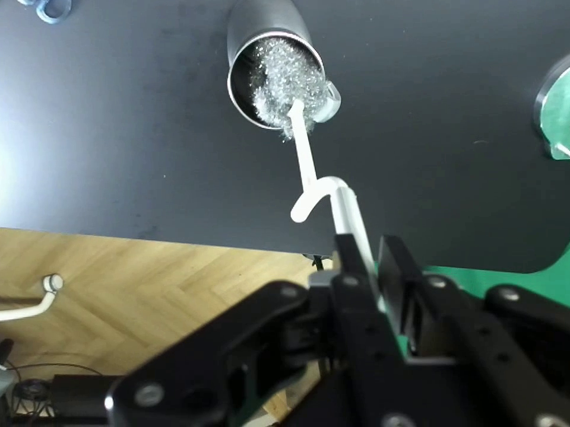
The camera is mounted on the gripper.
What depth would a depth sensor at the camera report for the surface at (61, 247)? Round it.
Approximately 159 centimeters.
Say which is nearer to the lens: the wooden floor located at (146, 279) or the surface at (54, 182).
The surface at (54, 182) is in front.
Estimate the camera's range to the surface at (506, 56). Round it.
Roughly 62 centimeters.
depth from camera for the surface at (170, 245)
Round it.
It's about 162 centimeters away.
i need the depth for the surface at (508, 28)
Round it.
Approximately 59 centimeters.
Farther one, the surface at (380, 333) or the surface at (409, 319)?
Looks like the surface at (409, 319).
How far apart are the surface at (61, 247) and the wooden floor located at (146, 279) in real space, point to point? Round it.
approx 32 centimeters
